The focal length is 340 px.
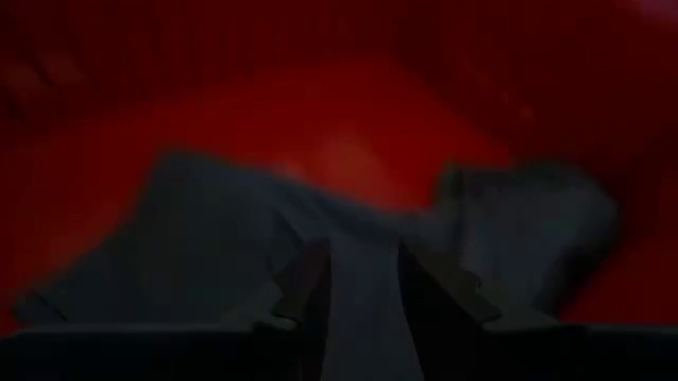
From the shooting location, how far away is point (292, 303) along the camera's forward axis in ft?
0.215

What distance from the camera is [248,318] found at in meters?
0.060

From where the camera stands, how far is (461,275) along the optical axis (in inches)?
3.03

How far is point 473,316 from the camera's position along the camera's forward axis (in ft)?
0.197

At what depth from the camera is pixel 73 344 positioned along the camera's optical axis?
36mm

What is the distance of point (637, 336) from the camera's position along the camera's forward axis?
1.41 inches

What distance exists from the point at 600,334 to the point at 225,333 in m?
0.040

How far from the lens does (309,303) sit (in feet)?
0.225

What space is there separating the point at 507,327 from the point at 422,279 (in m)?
0.029

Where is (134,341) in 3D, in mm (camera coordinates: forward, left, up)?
(36, 22, -16)

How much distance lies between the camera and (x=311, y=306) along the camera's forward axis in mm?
70

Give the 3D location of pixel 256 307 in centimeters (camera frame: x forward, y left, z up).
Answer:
(6.5, 1.6, -2.1)

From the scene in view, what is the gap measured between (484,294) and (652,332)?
0.033 m
